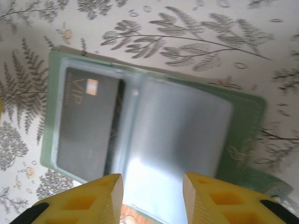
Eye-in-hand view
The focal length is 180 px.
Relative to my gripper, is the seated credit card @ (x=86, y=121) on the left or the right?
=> Left
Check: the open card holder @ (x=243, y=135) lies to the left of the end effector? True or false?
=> False
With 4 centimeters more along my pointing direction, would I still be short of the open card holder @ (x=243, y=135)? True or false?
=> False
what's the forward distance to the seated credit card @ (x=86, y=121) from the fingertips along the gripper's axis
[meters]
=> Approximately 0.053 meters
